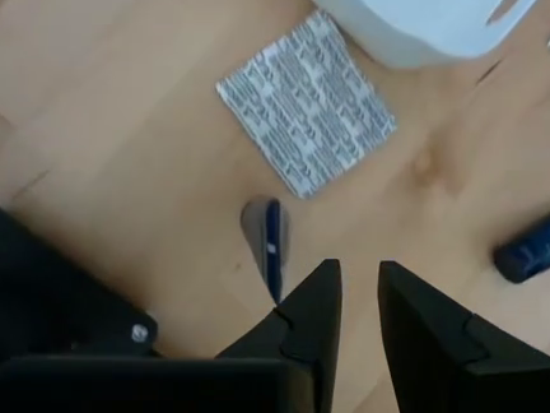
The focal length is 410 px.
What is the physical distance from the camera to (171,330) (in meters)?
0.27

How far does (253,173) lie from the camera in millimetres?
265

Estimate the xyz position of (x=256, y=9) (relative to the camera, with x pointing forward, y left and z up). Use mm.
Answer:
(252, 11, 120)

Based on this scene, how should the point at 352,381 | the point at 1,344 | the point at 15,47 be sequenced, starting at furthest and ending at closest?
1. the point at 352,381
2. the point at 15,47
3. the point at 1,344

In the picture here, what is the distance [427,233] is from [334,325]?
22.8 centimetres

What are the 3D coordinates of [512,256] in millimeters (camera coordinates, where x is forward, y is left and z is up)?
(265, -162, -34)

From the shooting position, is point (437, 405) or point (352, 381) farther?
point (352, 381)

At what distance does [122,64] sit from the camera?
0.823ft

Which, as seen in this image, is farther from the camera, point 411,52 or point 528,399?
point 411,52

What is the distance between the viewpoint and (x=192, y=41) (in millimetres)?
252

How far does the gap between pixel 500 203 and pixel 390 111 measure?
107 millimetres

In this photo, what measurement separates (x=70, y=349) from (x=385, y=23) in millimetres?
243

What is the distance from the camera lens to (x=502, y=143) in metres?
0.28

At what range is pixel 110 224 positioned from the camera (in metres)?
0.26

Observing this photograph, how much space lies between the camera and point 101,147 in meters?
0.26

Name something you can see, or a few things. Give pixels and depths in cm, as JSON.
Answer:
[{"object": "silvery printed sachet", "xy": [306, 103], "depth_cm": 25.9}, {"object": "small dark tube", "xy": [267, 242], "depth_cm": 26.4}]

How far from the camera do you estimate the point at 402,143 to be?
27.0 centimetres

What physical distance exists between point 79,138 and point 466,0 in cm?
25.3
